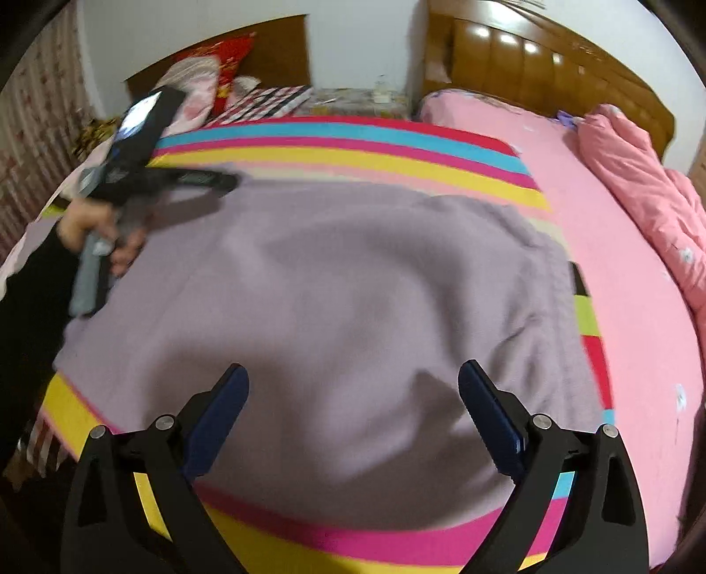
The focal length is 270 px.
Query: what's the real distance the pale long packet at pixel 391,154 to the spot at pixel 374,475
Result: I can't see the pale long packet here.
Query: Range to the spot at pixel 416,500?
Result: Close to 10 cm.
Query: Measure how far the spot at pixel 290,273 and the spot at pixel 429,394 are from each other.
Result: They're about 12 cm apart.
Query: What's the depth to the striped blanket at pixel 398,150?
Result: Its depth is about 32 cm.
